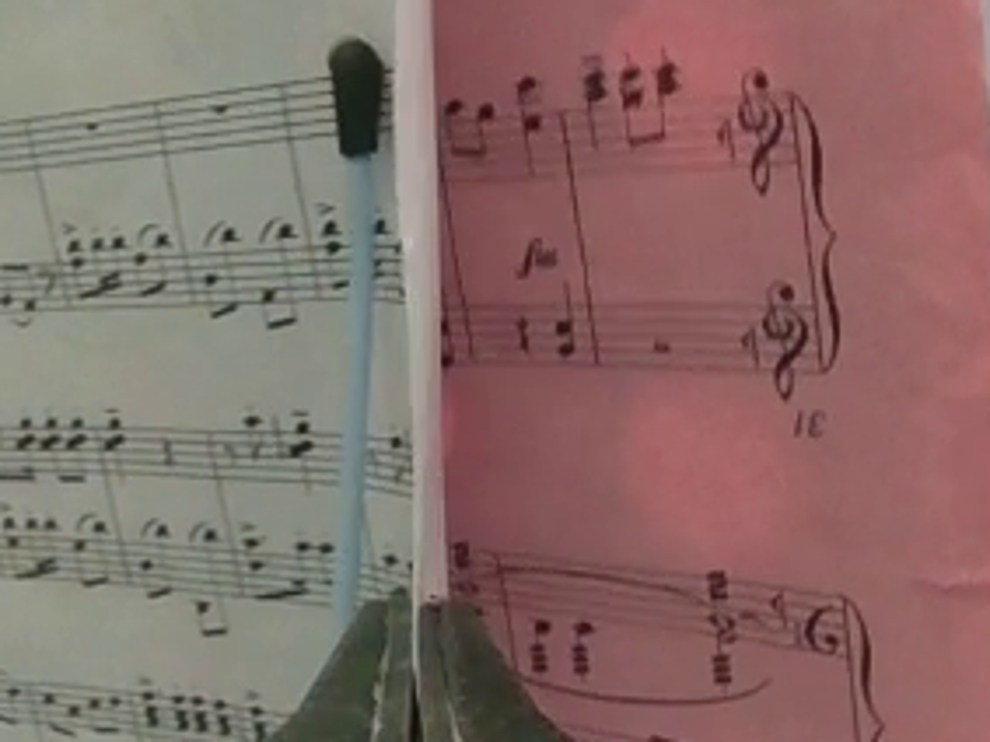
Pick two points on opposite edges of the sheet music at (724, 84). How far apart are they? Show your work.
Real span ≈ 5.8 cm
Edges: (439, 111), (982, 60)
Span in pixels = √((982 − 439)² + (111 − 60)²) = 545 px
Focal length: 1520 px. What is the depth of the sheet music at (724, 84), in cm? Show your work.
Depth = focal length × real span ÷ span in pixels = 1520 × 5.8 ÷ 545 = 16.2 cm
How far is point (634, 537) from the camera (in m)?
0.168
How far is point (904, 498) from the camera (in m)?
0.152
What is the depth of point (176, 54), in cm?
19.0
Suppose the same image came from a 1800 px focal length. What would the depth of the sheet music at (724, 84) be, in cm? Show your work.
Depth = focal length × real span ÷ span in pixels = 1800 × 5.8 ÷ 545 = 19.2 cm
